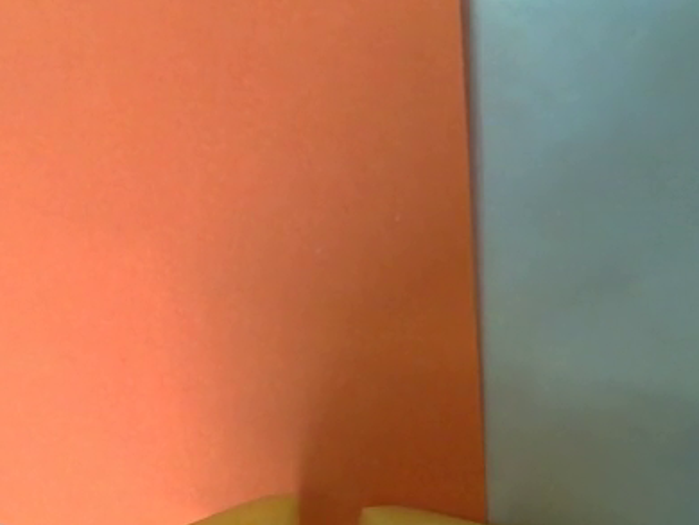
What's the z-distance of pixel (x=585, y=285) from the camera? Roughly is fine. 6 cm
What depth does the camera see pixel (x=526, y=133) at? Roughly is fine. 6 cm
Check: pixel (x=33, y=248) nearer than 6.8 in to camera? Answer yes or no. Yes
